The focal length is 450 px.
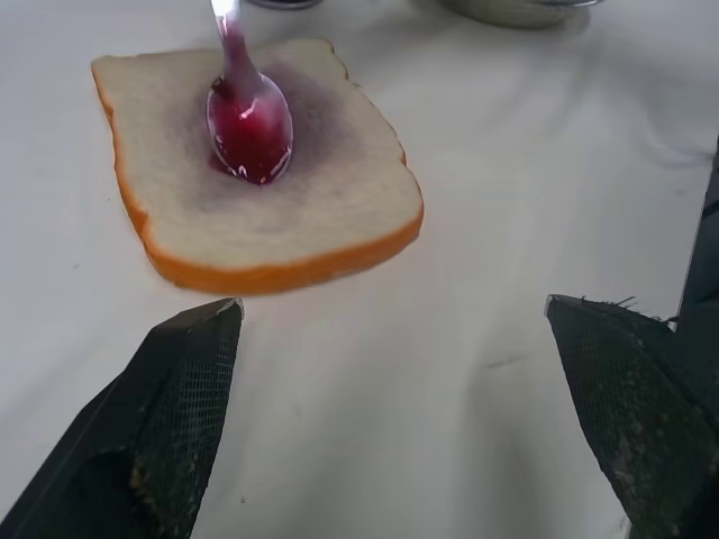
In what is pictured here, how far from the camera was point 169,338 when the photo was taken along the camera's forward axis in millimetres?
74

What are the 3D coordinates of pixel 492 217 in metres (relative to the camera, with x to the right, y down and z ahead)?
(0.051, -0.021, 0.171)

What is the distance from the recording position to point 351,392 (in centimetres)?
12.1

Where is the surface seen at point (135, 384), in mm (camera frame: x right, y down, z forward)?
(-33, 17, 65)

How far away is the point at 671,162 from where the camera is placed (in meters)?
0.214

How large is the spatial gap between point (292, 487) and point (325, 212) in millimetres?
80

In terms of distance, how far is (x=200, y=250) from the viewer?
0.125 m

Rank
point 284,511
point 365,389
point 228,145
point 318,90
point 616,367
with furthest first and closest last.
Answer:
point 318,90 → point 228,145 → point 365,389 → point 284,511 → point 616,367

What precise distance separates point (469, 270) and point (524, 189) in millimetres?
55

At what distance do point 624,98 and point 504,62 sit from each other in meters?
0.069

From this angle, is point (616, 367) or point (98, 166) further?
point (98, 166)

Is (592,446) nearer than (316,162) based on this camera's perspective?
Yes

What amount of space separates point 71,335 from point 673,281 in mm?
202

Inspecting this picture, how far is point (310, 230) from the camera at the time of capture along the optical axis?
13.7 cm

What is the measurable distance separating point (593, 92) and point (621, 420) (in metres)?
0.226

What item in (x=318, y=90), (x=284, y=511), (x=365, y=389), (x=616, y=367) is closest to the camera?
(x=616, y=367)

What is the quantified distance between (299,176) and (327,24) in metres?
0.141

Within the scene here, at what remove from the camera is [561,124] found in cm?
21.9

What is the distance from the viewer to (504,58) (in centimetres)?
25.1

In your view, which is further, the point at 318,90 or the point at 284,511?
the point at 318,90

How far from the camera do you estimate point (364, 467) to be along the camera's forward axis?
0.110 metres

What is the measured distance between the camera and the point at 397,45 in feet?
0.793

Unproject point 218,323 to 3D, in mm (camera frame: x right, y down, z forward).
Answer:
(-28, 10, 88)
